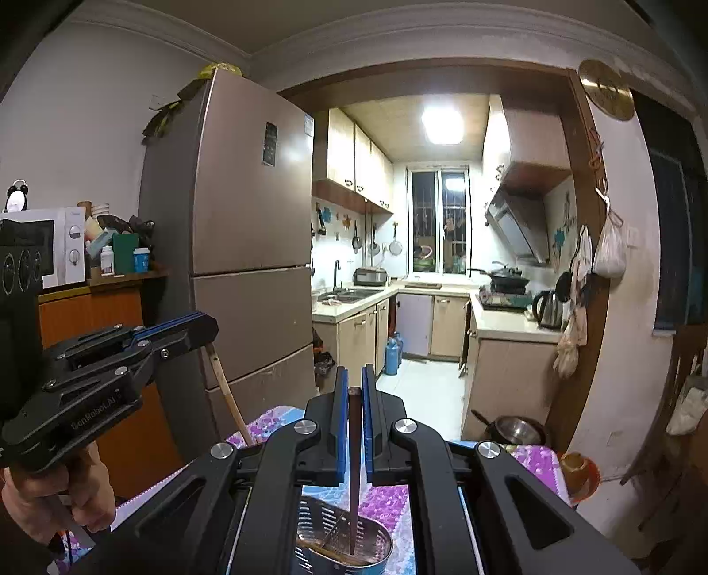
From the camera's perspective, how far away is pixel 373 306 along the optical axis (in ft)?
7.18

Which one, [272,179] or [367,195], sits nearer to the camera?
[272,179]

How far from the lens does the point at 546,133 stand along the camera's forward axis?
0.95 meters

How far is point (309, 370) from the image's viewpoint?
118.5 centimetres

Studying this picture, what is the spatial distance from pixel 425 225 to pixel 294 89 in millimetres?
2386

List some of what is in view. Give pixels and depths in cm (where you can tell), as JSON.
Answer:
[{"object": "floral tablecloth", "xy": [385, 500], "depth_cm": 39.4}, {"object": "tall fridge", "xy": [248, 248], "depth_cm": 82.3}, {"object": "single perforated metal utensil holder", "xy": [345, 549]}]

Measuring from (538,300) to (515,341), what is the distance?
294 mm

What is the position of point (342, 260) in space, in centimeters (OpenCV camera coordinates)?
(-10.8, -42.7, 283.7)

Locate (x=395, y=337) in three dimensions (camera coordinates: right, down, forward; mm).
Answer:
(453, 374, 2821)

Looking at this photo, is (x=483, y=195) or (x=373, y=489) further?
(x=483, y=195)

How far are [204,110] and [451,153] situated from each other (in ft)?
9.12

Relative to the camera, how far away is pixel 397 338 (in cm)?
284.6

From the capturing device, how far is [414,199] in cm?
316.8

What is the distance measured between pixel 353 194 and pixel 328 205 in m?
0.40

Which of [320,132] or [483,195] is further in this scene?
[483,195]

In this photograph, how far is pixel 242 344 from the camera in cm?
83.1

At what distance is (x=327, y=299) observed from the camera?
2.08 meters

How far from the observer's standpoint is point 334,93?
1.18 metres
